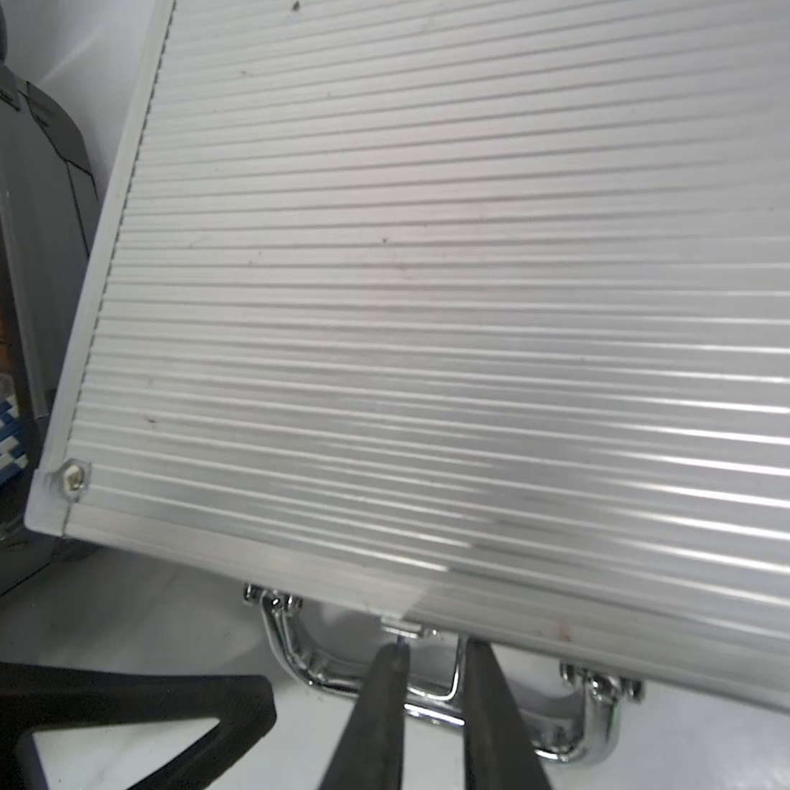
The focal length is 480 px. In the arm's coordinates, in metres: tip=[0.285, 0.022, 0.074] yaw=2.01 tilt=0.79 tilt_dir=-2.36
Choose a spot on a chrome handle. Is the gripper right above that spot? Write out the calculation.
Chrome handle: pixel (575, 739)
Spot straight below the gripper: (441, 667)
Gap right in the image ~ 0.020 m
Gap up in the image ~ -0.028 m
Image right, in the arm's axes = (cos(yaw), sin(yaw)) = (cos(2.01), sin(2.01)) = (-0.425, 0.905)
Image up, in the arm's axes = (-sin(yaw), cos(yaw)) = (-0.905, -0.425)
Move = gap right * image right + gap up * image up = 0.020 * (-0.425, 0.905) + (-0.028) * (-0.905, -0.425) = (0.017, 0.030) m
New position = tip + move = (0.285, 0.022) + (0.017, 0.030) = (0.302, 0.052) m
Distance to move = sqrt(0.017**2 + 0.030**2) = 0.034 m
Lined up (within 0.02 m)? 0.034 >= 0.02, so no
